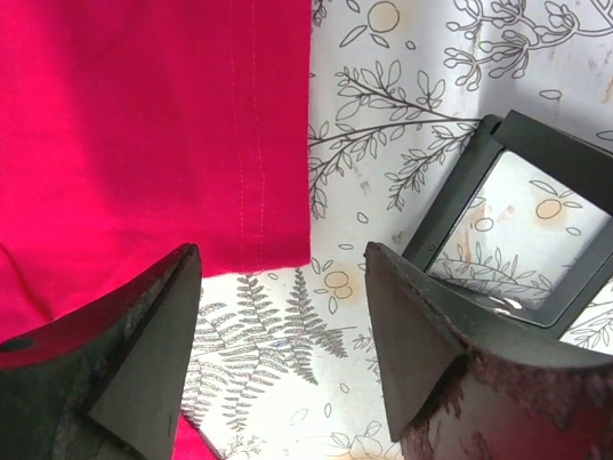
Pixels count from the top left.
Operator: Are the gripper and the cloth at x=53, y=57 aligned to within 4cm? True or false?
Robot: false
Operator: Forward distance along the approach axis, fingertips to the cloth at x=53, y=57 in centimeters? Just the number.
Robot: 4.1
